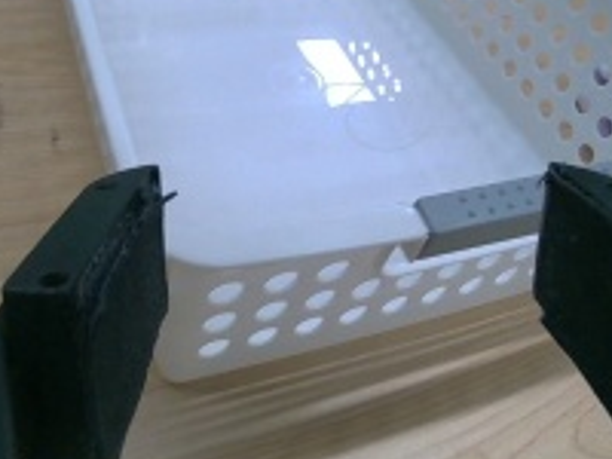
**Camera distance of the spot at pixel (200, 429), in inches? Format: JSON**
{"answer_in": 7.9}

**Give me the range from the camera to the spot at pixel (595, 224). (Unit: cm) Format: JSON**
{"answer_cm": 8.8}

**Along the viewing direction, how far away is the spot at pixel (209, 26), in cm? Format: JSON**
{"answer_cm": 32.9}

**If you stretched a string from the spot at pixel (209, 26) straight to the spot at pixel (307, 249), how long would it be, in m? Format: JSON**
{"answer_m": 0.216}

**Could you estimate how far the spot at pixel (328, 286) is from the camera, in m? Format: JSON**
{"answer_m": 0.182}

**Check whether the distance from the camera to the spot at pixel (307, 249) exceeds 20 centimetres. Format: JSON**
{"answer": false}

